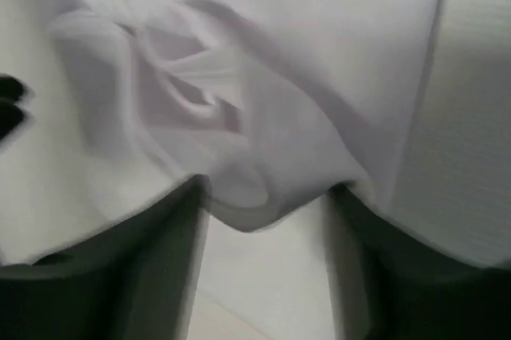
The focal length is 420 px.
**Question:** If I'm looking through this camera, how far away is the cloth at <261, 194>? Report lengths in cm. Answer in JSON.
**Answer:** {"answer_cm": 16.4}

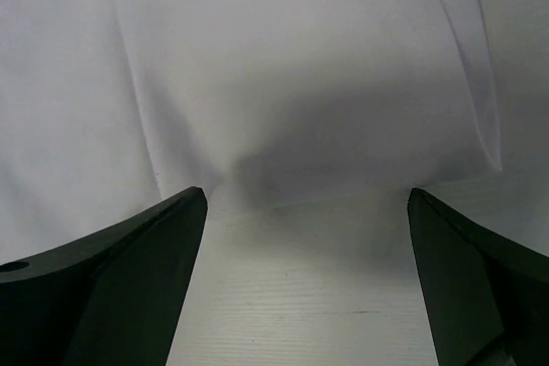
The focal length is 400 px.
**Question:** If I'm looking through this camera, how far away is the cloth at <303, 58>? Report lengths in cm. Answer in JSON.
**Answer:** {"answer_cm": 13.2}

